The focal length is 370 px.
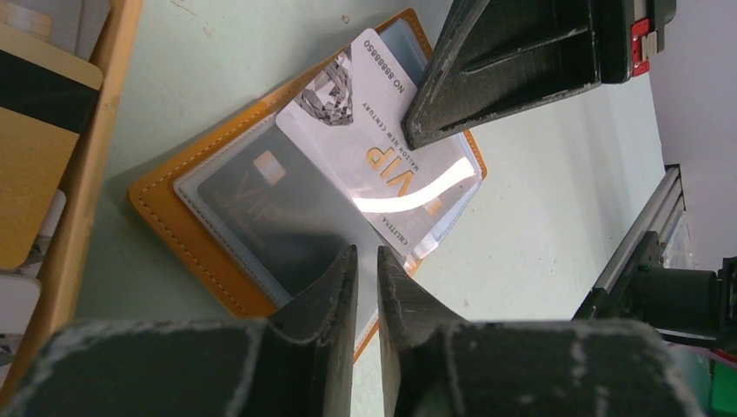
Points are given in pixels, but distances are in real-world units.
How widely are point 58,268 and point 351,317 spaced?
0.241ft

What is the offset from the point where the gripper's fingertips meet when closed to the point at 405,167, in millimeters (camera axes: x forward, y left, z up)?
(16, -17, 37)

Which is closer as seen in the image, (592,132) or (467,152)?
(467,152)

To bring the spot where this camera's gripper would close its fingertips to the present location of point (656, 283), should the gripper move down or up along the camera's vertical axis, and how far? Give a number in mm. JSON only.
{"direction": "down", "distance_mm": 55}

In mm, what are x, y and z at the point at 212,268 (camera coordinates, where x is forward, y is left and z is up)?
(122, 52, -19)

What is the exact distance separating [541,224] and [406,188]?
0.160 meters

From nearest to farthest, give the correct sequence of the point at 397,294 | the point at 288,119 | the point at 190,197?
the point at 397,294
the point at 190,197
the point at 288,119

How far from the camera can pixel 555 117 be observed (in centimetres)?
30.8

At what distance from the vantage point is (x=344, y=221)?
0.499ft

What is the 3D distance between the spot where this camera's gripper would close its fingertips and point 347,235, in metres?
0.011

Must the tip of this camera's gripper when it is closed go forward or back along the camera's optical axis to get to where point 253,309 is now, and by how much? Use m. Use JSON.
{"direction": "back", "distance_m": 0.020}

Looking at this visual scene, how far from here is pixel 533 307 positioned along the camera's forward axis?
265mm

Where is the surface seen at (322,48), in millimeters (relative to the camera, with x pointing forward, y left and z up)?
(160, 21, 70)

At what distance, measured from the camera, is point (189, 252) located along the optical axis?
11.8cm

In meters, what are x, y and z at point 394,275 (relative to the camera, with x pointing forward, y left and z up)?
(0.108, -0.007, -0.019)

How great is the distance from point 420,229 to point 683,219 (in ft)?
2.014

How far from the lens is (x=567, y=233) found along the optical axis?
1.017 ft

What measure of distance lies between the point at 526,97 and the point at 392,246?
0.279 feet

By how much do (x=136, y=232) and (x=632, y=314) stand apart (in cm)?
42.8

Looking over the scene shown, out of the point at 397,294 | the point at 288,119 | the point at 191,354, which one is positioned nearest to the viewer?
the point at 191,354

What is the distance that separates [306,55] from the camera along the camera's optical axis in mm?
154

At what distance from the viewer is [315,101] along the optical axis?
0.473 ft

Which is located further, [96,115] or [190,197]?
[190,197]

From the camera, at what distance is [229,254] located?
0.412ft

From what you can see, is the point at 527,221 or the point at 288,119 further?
the point at 527,221

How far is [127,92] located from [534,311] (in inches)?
10.60

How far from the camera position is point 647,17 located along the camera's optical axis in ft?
0.447
